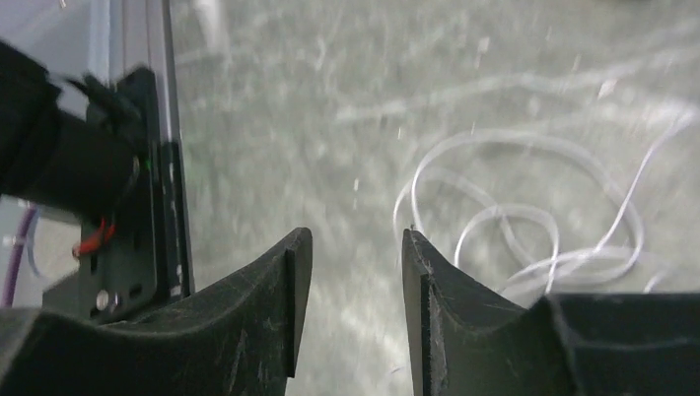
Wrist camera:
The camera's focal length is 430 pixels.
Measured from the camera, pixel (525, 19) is 21.9cm away.
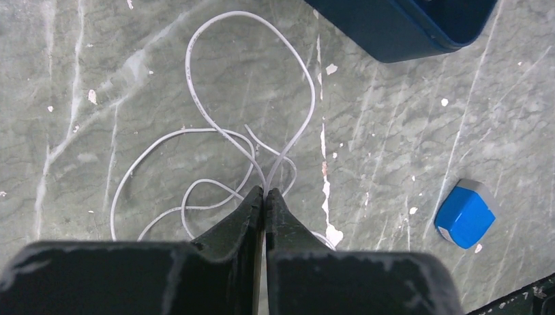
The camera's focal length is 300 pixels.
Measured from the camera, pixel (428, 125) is 24.1cm away.
